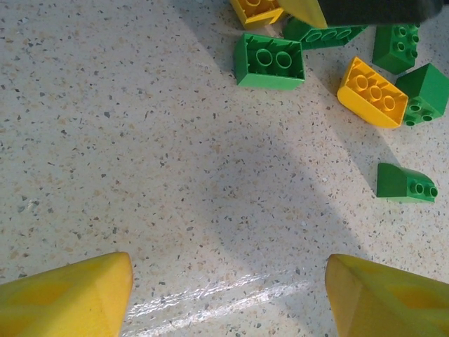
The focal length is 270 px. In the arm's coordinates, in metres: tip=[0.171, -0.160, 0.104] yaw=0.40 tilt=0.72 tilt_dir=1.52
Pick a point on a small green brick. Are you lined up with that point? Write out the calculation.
Small green brick: pixel (395, 54)
Where the gripper would land, going straight down: (178, 241)
Gap right in the image: about 0.186 m
Gap up in the image: about 0.160 m
Image right, in the arm's axes = (cos(yaw), sin(yaw)) = (cos(0.40), sin(0.40)) = (0.921, 0.389)
Image up, in the arm's axes = (-sin(yaw), cos(yaw)) = (-0.389, 0.921)
Move = gap right * image right + gap up * image up = 0.186 * (0.921, 0.389) + 0.160 * (-0.389, 0.921) = (0.109, 0.220) m
New position = tip + move = (0.171, -0.160) + (0.109, 0.220) = (0.280, 0.060) m
Distance to move = sqrt(0.109^2 + 0.220^2) = 0.246 m
Lined up (within 0.02 m)? 0.246 >= 0.02, so no
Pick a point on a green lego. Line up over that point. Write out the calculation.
Green lego: pixel (267, 62)
Where the gripper would land, going straight down: (178, 241)
Gap right in the image: about 0.057 m
Gap up in the image: about 0.127 m
Image right, in the arm's axes = (cos(yaw), sin(yaw)) = (cos(0.40), sin(0.40)) = (0.921, 0.389)
Image up, in the arm's axes = (-sin(yaw), cos(yaw)) = (-0.389, 0.921)
Move = gap right * image right + gap up * image up = 0.057 * (0.921, 0.389) + 0.127 * (-0.389, 0.921) = (0.003, 0.139) m
New position = tip + move = (0.171, -0.160) + (0.003, 0.139) = (0.174, -0.021) m
Distance to move = sqrt(0.003^2 + 0.139^2) = 0.139 m
Already lined up (within 0.02 m)? 0.139 >= 0.02, so no
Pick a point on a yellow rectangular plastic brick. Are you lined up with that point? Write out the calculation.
Yellow rectangular plastic brick: pixel (367, 94)
Where the gripper would land, going straight down: (178, 241)
Gap right in the image: about 0.150 m
Gap up in the image: about 0.117 m
Image right, in the arm's axes = (cos(yaw), sin(yaw)) = (cos(0.40), sin(0.40)) = (0.921, 0.389)
Image up, in the arm's axes = (-sin(yaw), cos(yaw)) = (-0.389, 0.921)
Move = gap right * image right + gap up * image up = 0.150 * (0.921, 0.389) + 0.117 * (-0.389, 0.921) = (0.093, 0.166) m
New position = tip + move = (0.171, -0.160) + (0.093, 0.166) = (0.264, 0.006) m
Distance to move = sqrt(0.093^2 + 0.166^2) = 0.190 m
Lined up (within 0.02 m)? 0.190 >= 0.02, so no
